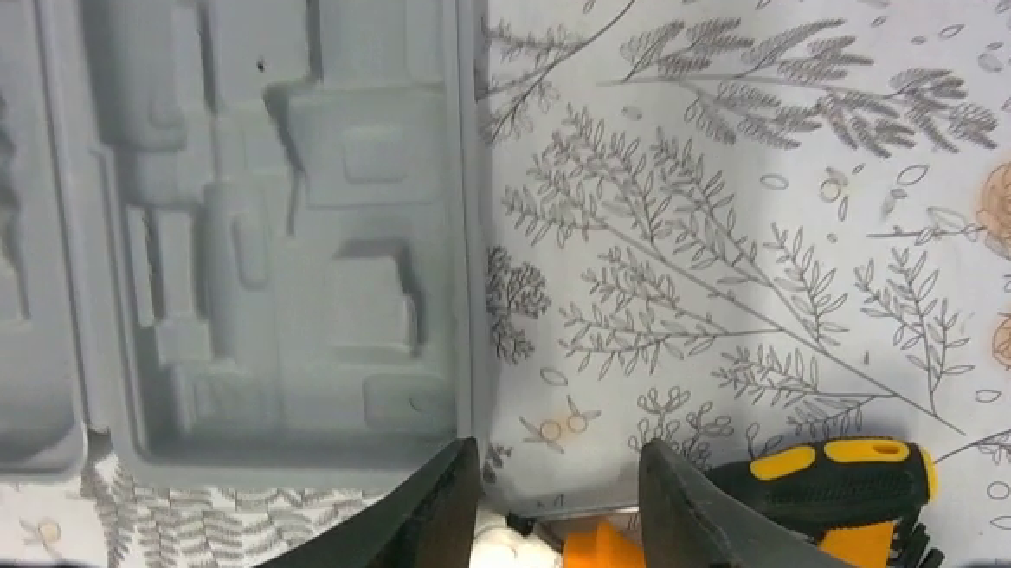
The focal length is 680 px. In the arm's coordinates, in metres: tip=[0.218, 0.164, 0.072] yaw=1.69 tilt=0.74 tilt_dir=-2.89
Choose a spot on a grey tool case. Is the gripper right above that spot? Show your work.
Grey tool case: pixel (244, 255)
Where the gripper would land: (584, 399)
Gap right in the image ≈ -0.106 m
Gap up in the image ≈ 0.045 m
Image right, in the arm's axes = (cos(yaw), sin(yaw)) = (cos(1.69), sin(1.69)) = (-0.119, 0.993)
Image up, in the arm's axes = (-sin(yaw), cos(yaw)) = (-0.993, -0.119)
Move = gap right × image right + gap up × image up = -0.106 × (-0.119, 0.993) + 0.045 × (-0.993, -0.119) = (-0.032, -0.111) m
Target = tip + move = (0.218, 0.164) + (-0.032, -0.111) = (0.186, 0.053) m
Length of the move = √((-0.032)² + (-0.111)²) = 0.116 m
Lined up (within 0.02 m)? 0.116 ≥ 0.02, so no
